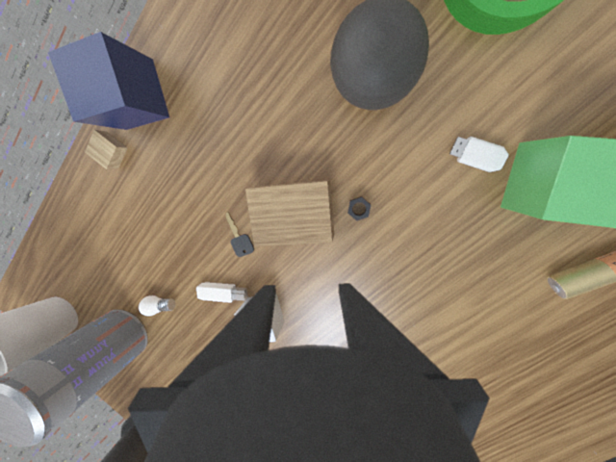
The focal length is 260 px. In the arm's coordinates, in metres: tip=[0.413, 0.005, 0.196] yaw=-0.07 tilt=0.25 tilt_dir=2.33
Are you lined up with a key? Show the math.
Key: at (240, 240)
Spot straight below the gripper: (329, 229)
Offset right in the image: about -0.096 m
Offset up in the image: about -0.019 m
Image right, in the arm's axes = (cos(yaw), sin(yaw)) = (cos(-0.07), sin(-0.07)) = (0.998, -0.070)
Image up, in the arm's axes = (-sin(yaw), cos(yaw)) = (0.070, 0.998)
Move = offset right * image right + offset up * image up = -0.096 * (0.998, -0.070) + (-0.019) * (0.070, 0.998) = (-0.097, -0.012) m
Target = tip + move = (0.413, 0.005) + (-0.097, -0.012) = (0.316, -0.007) m
Length of the move = sqrt((-0.097)^2 + (-0.012)^2) = 0.098 m
Lined up (within 0.02 m)? 0.098 >= 0.02, so no
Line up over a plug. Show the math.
Plug: at (479, 153)
Spot straight below the gripper: (329, 229)
Offset right in the image: about 0.120 m
Offset up in the image: about 0.061 m
Image right, in the arm's axes = (cos(yaw), sin(yaw)) = (cos(-0.07), sin(-0.07)) = (0.998, -0.070)
Image up, in the arm's axes = (-sin(yaw), cos(yaw)) = (0.070, 0.998)
Move = offset right * image right + offset up * image up = 0.120 * (0.998, -0.070) + 0.061 * (0.070, 0.998) = (0.124, 0.052) m
Target = tip + move = (0.413, 0.005) + (0.124, 0.052) = (0.537, 0.057) m
Length of the move = sqrt(0.124^2 + 0.052^2) = 0.134 m
Already lined up (within 0.02 m)? 0.134 >= 0.02, so no
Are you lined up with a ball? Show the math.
Ball: at (379, 53)
Spot straight below the gripper: (329, 229)
Offset right in the image: about 0.034 m
Offset up in the image: about 0.119 m
Image right, in the arm's axes = (cos(yaw), sin(yaw)) = (cos(-0.07), sin(-0.07)) = (0.998, -0.070)
Image up, in the arm's axes = (-sin(yaw), cos(yaw)) = (0.070, 0.998)
Move = offset right * image right + offset up * image up = 0.034 * (0.998, -0.070) + 0.119 * (0.070, 0.998) = (0.042, 0.116) m
Target = tip + move = (0.413, 0.005) + (0.042, 0.116) = (0.455, 0.121) m
Length of the move = sqrt(0.042^2 + 0.116^2) = 0.123 m
Lined up (within 0.02 m)? 0.123 >= 0.02, so no
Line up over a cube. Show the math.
Cube: at (109, 83)
Spot straight below the gripper: (329, 229)
Offset right in the image: about -0.170 m
Offset up in the image: about 0.120 m
Image right, in the arm's axes = (cos(yaw), sin(yaw)) = (cos(-0.07), sin(-0.07)) = (0.998, -0.070)
Image up, in the arm's axes = (-sin(yaw), cos(yaw)) = (0.070, 0.998)
Move = offset right * image right + offset up * image up = -0.170 * (0.998, -0.070) + 0.120 * (0.070, 0.998) = (-0.161, 0.132) m
Target = tip + move = (0.413, 0.005) + (-0.161, 0.132) = (0.252, 0.137) m
Length of the move = sqrt((-0.161)^2 + 0.132^2) = 0.208 m
Already lined up (within 0.02 m)? 0.208 >= 0.02, so no
